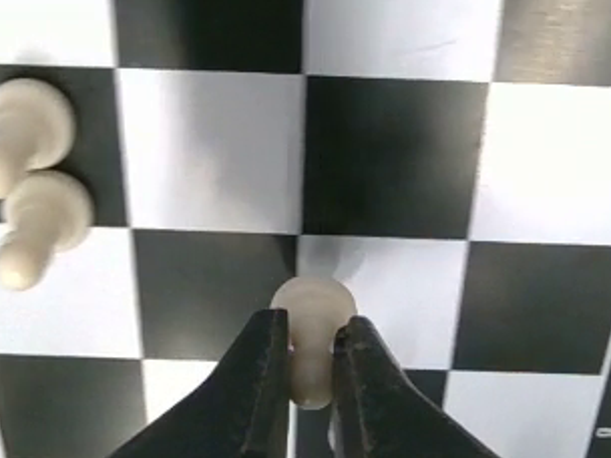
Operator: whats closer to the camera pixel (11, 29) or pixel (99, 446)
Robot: pixel (11, 29)
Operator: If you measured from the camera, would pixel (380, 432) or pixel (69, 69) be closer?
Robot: pixel (380, 432)
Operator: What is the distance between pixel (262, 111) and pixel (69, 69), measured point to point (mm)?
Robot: 33mm
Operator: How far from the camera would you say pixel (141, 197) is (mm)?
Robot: 160mm
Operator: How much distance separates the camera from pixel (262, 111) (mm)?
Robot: 150mm
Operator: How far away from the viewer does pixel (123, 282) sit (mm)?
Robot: 169mm
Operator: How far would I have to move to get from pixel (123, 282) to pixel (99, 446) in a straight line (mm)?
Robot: 46mm
